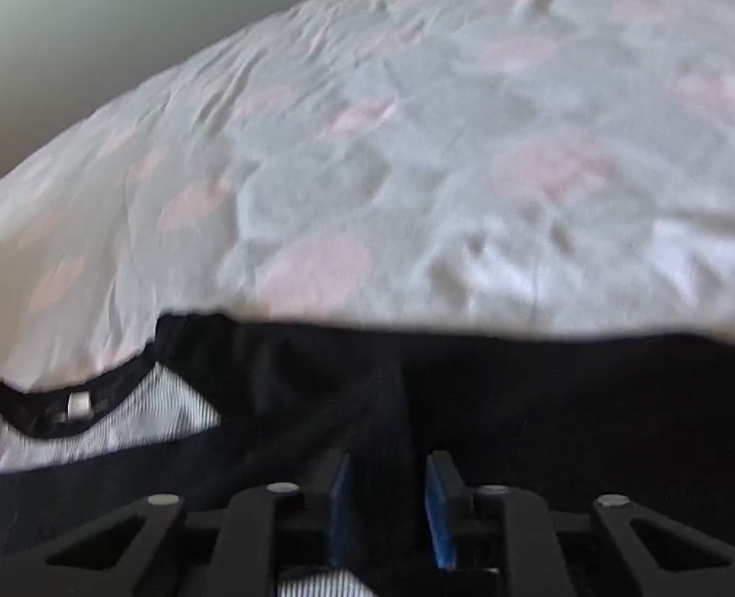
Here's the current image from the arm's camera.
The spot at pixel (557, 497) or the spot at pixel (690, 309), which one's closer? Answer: the spot at pixel (557, 497)
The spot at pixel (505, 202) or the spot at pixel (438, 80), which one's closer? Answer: the spot at pixel (505, 202)
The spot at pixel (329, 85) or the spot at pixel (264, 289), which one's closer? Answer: the spot at pixel (264, 289)
